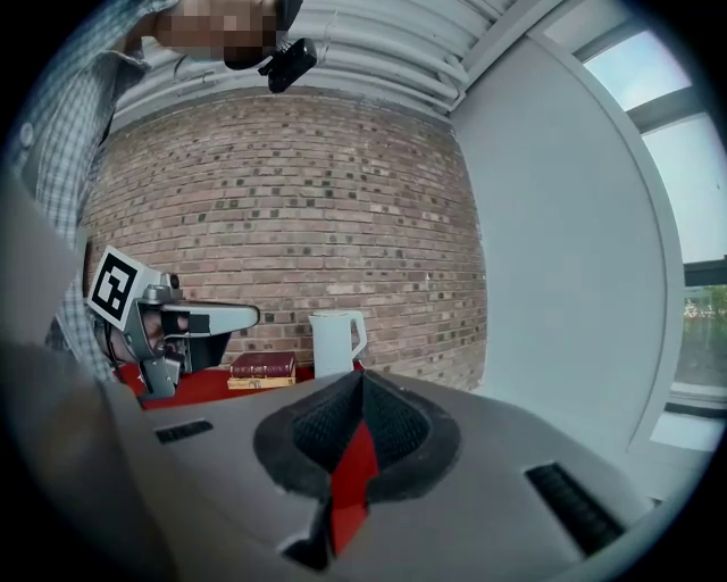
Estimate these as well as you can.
Give me the range from the camera to the point at (x=257, y=154).
1: 39.8 centimeters
2: 111.2 centimeters
3: 66.5 centimeters
4: 23.8 centimeters
3

How far does the point at (x=474, y=301) lie from the point of view of this shot?
1: 100.4 centimeters
2: 54.7 centimeters
3: 29.8 centimeters
4: 184.3 centimeters
1

I'd like to know which is nearer the camera: the point at (x=495, y=307) or the point at (x=249, y=264).
1: the point at (x=249, y=264)
2: the point at (x=495, y=307)
1

How far into the scene is the point at (x=284, y=218), counting from the camera?
1: 126.5 centimeters
2: 70.7 centimeters
2

Distance of the point at (x=502, y=350) from the lens?
1: 425.6 centimeters
2: 90.9 centimeters
3: 920.9 centimeters
4: 196.7 centimeters
2

Give me the range from the camera to the point at (x=214, y=387).
1: 94.7 centimeters
2: 45.1 centimeters
2

Tell me the distance between the point at (x=257, y=154) and the point at (x=249, y=264).
1: 59.1 centimeters
2: 116.3 centimeters
1

